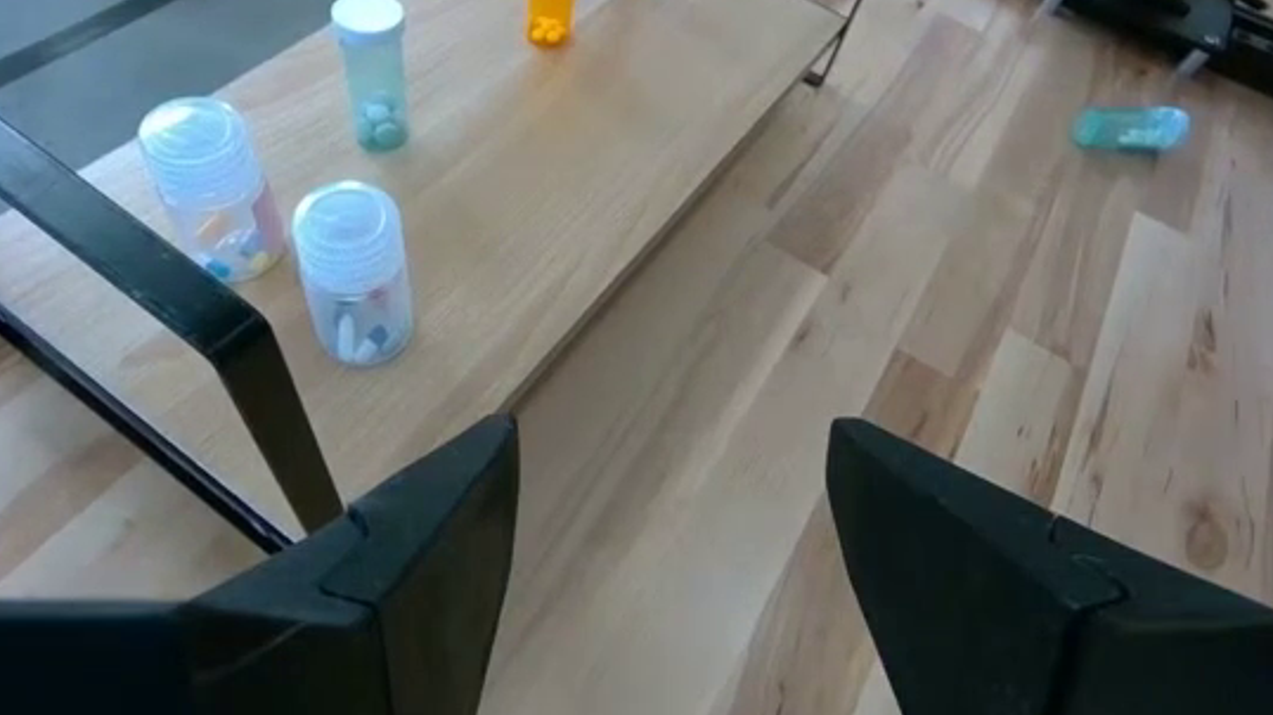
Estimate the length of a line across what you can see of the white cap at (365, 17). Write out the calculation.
Actual span ≈ 2.6 cm
Edge pixels: (332, 21), (403, 13)
Span in pixels = √((403 - 332)² + (21 - 13)²) = 71 px
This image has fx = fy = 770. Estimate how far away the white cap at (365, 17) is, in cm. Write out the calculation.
Depth = focal length · actual span / span in pixels = 770 · 2.6 / 71 = 28.2 cm
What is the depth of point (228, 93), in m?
0.336
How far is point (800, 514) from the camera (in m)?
0.307
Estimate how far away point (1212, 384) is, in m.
0.382
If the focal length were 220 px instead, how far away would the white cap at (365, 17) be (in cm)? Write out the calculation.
Depth = focal length · actual span / span in pixels = 220 · 2.6 / 71 = 8.1 cm
